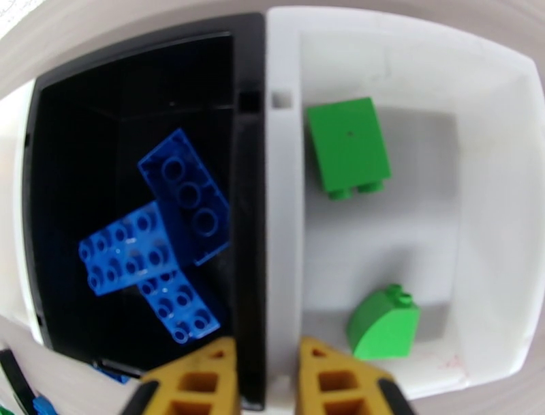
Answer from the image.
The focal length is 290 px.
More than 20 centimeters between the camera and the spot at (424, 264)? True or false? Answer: False
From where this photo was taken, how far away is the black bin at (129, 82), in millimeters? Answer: Around 109 millimeters
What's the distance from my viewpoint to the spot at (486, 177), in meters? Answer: Around 0.116 meters
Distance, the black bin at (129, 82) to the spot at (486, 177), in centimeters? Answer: Around 18.4 centimeters
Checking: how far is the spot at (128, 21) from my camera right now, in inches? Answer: Around 6.6 inches
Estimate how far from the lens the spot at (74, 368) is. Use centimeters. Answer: Around 19.1 centimeters
